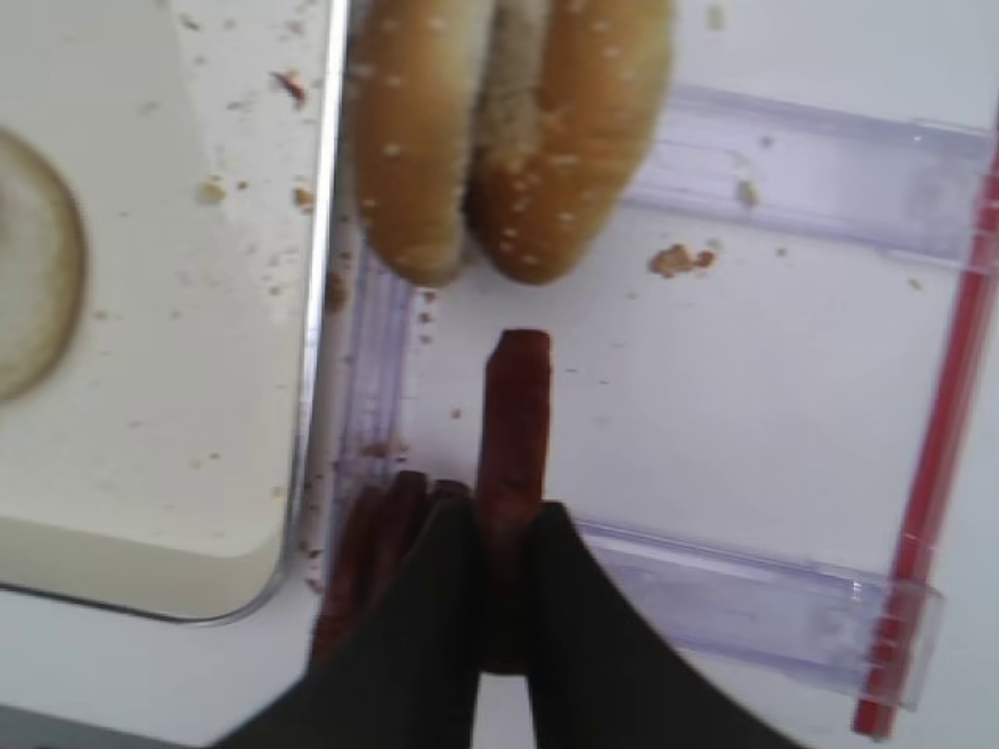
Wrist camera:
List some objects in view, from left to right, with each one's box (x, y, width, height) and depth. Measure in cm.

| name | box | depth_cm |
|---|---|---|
| white tray | [0, 0, 309, 619] | 23.8 |
| clear plastic tray | [336, 87, 660, 621] | 22.6 |
| hot dog bun | [348, 0, 147, 286] | 12.8 |
| hot dog bun | [468, 0, 206, 284] | 14.9 |
| red stick | [854, 153, 145, 587] | 23.1 |

